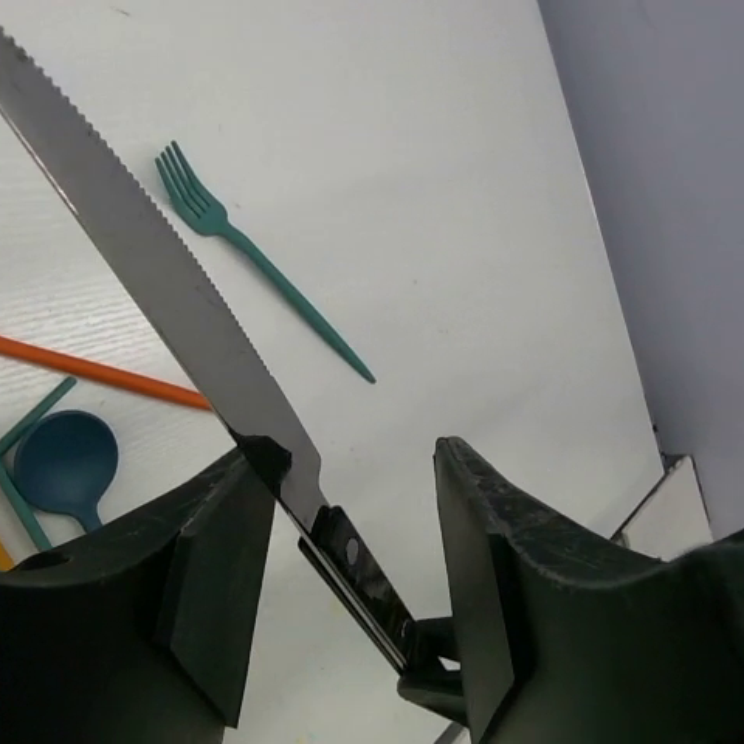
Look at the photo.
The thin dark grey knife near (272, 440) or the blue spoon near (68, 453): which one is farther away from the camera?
the blue spoon

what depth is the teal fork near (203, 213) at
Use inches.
about 12.3 inches

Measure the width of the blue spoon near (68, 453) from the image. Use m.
about 0.039 meters

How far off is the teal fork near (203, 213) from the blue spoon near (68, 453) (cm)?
about 13.9 centimeters

